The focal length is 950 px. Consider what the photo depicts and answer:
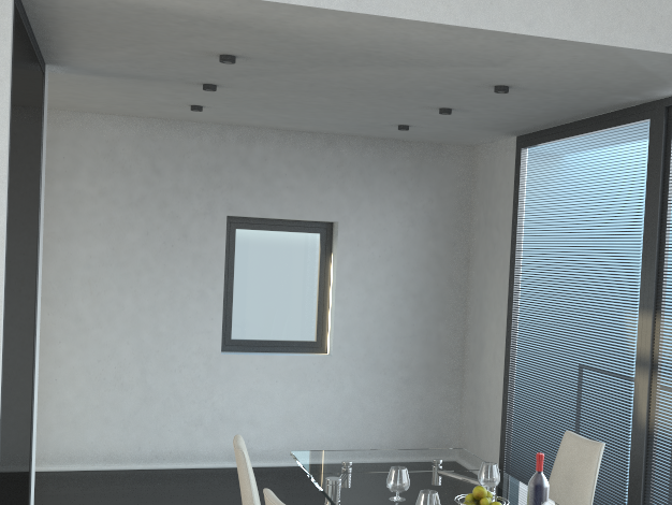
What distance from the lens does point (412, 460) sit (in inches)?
184

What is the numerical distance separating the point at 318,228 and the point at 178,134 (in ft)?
4.43

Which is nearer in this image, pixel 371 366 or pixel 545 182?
pixel 545 182

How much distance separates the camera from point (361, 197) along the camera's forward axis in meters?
7.86

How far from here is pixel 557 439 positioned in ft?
20.4

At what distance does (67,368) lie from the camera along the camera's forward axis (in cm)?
736

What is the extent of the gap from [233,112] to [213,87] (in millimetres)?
1120

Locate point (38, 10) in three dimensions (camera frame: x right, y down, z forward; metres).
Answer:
(-1.24, -1.01, 4.17)

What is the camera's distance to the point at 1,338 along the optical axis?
12.1 feet

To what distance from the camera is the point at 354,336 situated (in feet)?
25.8

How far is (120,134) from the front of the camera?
7434 millimetres

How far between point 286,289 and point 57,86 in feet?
8.44

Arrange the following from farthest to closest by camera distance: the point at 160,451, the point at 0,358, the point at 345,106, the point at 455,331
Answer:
the point at 455,331
the point at 160,451
the point at 345,106
the point at 0,358

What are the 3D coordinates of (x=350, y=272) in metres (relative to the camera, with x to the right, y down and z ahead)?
(0.12, 0.16, 7.84)

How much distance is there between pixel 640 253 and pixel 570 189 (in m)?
1.03

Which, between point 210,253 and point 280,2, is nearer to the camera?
point 280,2

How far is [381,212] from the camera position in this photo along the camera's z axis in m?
7.89

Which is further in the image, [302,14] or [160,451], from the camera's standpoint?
[160,451]

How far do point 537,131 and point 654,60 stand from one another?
253 cm

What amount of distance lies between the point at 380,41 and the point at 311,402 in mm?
4119

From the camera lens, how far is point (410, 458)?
186 inches

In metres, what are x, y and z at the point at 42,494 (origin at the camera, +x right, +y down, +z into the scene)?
(-2.00, 1.66, 6.63)

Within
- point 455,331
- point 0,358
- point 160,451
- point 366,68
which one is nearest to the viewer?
point 0,358
